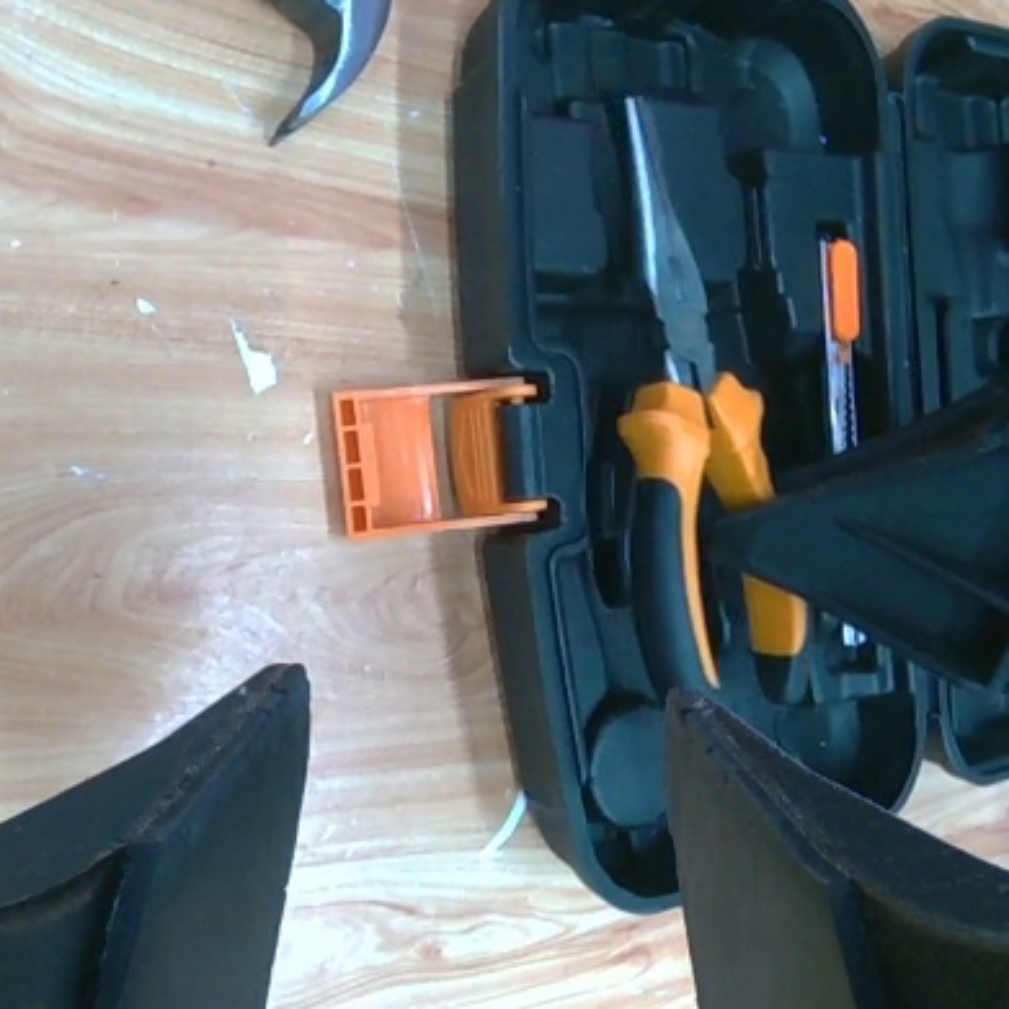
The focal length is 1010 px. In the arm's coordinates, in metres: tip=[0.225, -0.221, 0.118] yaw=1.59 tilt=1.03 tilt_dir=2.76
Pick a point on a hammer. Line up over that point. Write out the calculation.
Hammer: pixel (344, 9)
Spot straight below the gripper: (245, 667)
Offset right in the image ≈ 0.009 m
Offset up in the image ≈ 0.151 m
Image right, in the arm's axes = (cos(yaw), sin(yaw)) = (cos(1.59), sin(1.59)) = (-0.019, 1.000)
Image up, in the arm's axes = (-sin(yaw), cos(yaw)) = (-1.000, -0.019)
Move = offset right * image right + offset up * image up = 0.009 * (-0.019, 1.000) + 0.151 * (-1.000, -0.019) = (-0.151, 0.006) m
New position = tip + move = (0.225, -0.221) + (-0.151, 0.006) = (0.074, -0.215) m
Distance to move = sqrt((-0.151)^2 + 0.006^2) = 0.151 m
Lined up to begin with (within 0.02 m)? 0.151 >= 0.02, so no
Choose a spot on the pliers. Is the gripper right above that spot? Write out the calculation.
Pliers: pixel (692, 427)
Spot straight below the gripper: (245, 667)
Offset right in the image ≈ 0.095 m
Offset up in the image ≈ 0.061 m
Image right, in the arm's axes = (cos(yaw), sin(yaw)) = (cos(1.59), sin(1.59)) = (-0.019, 1.000)
Image up, in the arm's axes = (-sin(yaw), cos(yaw)) = (-1.000, -0.019)
Move = offset right * image right + offset up * image up = 0.095 * (-0.019, 1.000) + 0.061 * (-1.000, -0.019) = (-0.063, 0.094) m
New position = tip + move = (0.225, -0.221) + (-0.063, 0.094) = (0.162, -0.127) m
Distance to move = sqrt((-0.063)^2 + 0.094^2) = 0.113 m
Lined up (within 0.02 m)? 0.113 >= 0.02, so no
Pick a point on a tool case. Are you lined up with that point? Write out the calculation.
Tool case: pixel (969, 156)
Spot straight below the gripper: (245, 667)
Offset right in the image ≈ 0.254 m
Offset up in the image ≈ 0.183 m
Image right, in the arm's axes = (cos(yaw), sin(yaw)) = (cos(1.59), sin(1.59)) = (-0.019, 1.000)
Image up, in the arm's axes = (-sin(yaw), cos(yaw)) = (-1.000, -0.019)
Move = offset right * image right + offset up * image up = 0.254 * (-0.019, 1.000) + 0.183 * (-1.000, -0.019) = (-0.188, 0.251) m
New position = tip + move = (0.225, -0.221) + (-0.188, 0.251) = (0.037, 0.030) m
Distance to move = sqrt((-0.188)^2 + 0.251^2) = 0.314 m
Lined up (within 0.02 m)? 0.314 >= 0.02, so no
